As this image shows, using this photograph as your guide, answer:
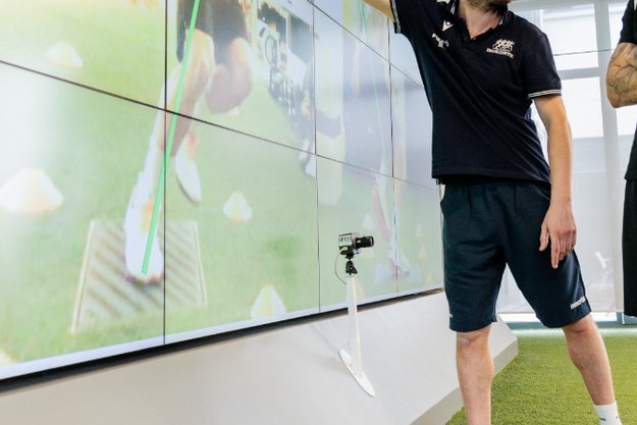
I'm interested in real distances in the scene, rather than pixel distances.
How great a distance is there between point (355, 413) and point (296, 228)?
593mm

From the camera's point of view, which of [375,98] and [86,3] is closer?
[86,3]

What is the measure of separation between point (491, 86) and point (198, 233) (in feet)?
2.65

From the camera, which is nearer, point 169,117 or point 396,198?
point 169,117

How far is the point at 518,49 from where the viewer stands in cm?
192

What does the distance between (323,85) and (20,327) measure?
1599mm

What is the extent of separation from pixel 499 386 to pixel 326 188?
135 cm

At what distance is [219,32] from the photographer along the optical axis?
198 cm

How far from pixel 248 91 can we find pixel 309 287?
0.68m

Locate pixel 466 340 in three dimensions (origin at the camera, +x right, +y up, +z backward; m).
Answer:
(0.38, -0.33, -1.98)

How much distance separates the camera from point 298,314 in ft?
7.79

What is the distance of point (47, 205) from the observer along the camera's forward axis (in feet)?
4.49

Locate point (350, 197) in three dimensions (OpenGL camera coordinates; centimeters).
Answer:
(12, 6, -291)

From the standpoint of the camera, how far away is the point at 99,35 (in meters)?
1.52

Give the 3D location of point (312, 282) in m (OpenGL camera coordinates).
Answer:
(-0.01, -0.22, -2.49)

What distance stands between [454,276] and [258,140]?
2.16 ft

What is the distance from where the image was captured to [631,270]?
1.56 meters

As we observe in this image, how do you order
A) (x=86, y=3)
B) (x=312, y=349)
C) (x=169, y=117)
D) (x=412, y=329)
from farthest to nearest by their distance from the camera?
(x=412, y=329)
(x=312, y=349)
(x=169, y=117)
(x=86, y=3)

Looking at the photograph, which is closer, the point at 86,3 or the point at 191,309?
the point at 86,3

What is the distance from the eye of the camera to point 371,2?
202 cm

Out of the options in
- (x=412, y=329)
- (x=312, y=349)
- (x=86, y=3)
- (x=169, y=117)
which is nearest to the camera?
(x=86, y=3)

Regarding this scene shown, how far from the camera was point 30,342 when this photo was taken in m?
1.33

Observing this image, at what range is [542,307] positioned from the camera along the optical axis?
1915 mm
